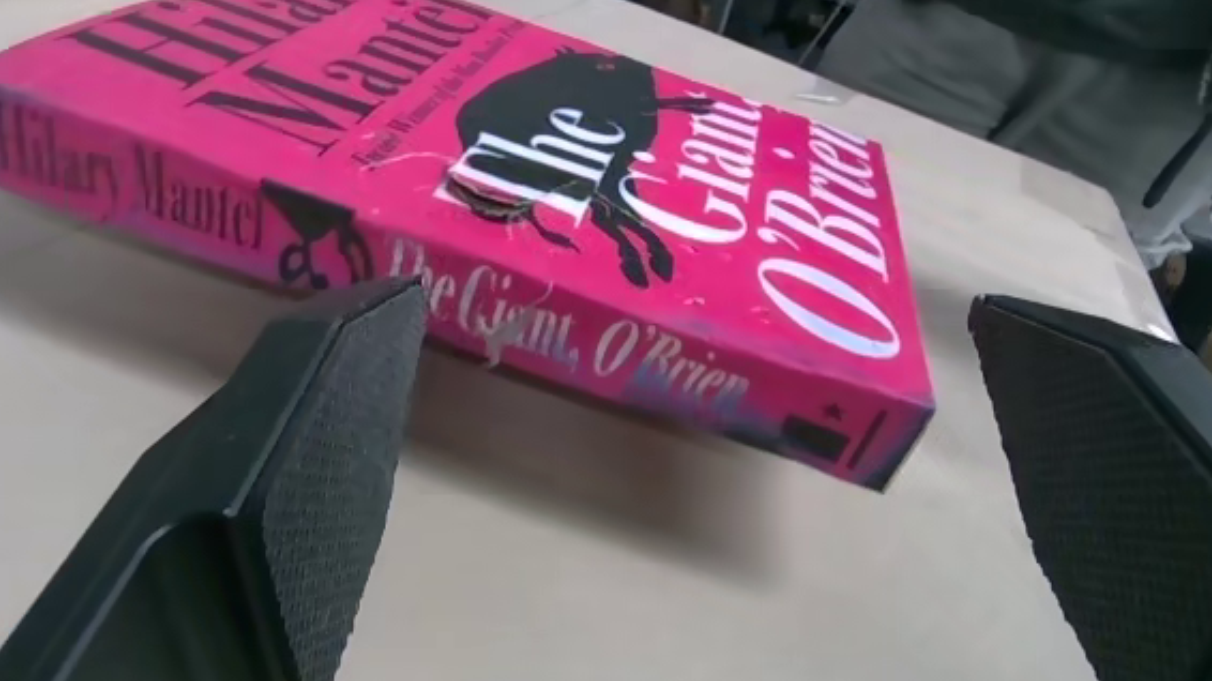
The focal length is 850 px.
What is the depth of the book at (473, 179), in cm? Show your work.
Real span: about 23.1 cm
Opposite edges: (51, 32), (920, 336)
Span in the image = sqrt((920 - 51)^2 + (336 - 32)^2) = 921 px
Depth = focal length * real span / span in the image = 850 * 23.1 / 921 = 21.3 cm
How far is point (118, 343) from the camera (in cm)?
20.7
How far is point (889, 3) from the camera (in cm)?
90.3
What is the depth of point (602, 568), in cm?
19.0
